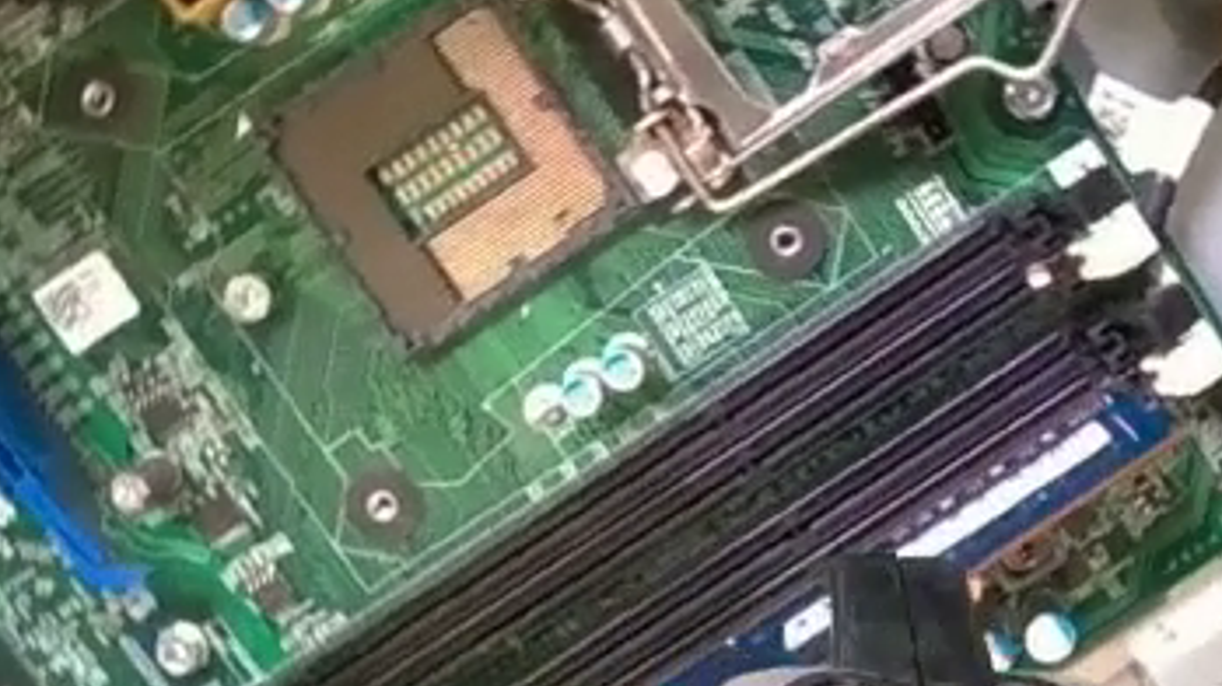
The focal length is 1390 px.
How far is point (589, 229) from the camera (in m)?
0.21
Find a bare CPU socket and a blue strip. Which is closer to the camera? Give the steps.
Bare CPU socket: pixel (456, 159), depth ≈ 20.8 cm
Blue strip: pixel (1069, 495), depth ≈ 18.2 cm
Depths: 18.2 < 20.8
Answer: blue strip
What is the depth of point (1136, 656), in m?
0.23
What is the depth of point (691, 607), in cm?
21.1
